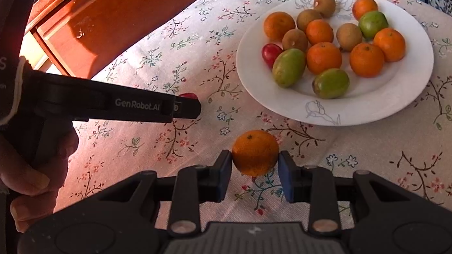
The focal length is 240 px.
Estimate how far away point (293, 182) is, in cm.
9.5
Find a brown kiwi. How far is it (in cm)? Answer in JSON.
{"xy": [324, 3], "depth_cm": 25.3}
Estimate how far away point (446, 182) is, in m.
0.13
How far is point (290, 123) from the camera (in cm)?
19.8
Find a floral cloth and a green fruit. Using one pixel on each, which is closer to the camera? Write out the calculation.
Floral cloth: pixel (448, 148), depth ≈ 14.0 cm
Green fruit: pixel (290, 63), depth ≈ 20.1 cm
Compare the depths: 14.0 < 20.1
Closer: floral cloth
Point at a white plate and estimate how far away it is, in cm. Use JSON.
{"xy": [369, 100], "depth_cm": 17.8}
